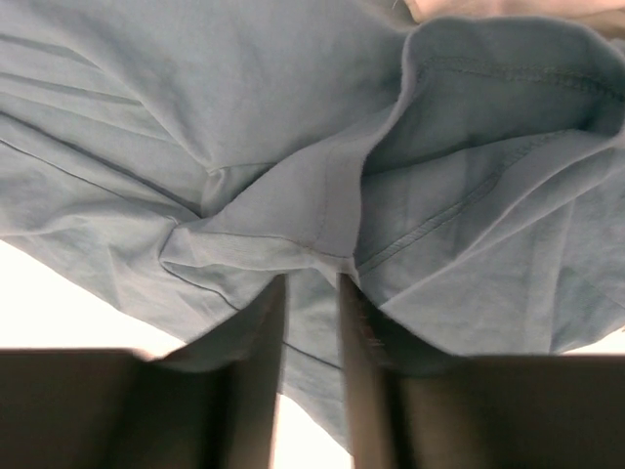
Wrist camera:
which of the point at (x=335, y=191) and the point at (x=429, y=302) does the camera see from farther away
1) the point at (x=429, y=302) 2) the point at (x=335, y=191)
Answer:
1) the point at (x=429, y=302)
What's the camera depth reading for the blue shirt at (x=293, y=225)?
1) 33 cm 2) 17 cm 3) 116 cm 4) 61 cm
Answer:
2) 17 cm
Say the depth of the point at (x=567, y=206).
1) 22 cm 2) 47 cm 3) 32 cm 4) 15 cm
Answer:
4) 15 cm
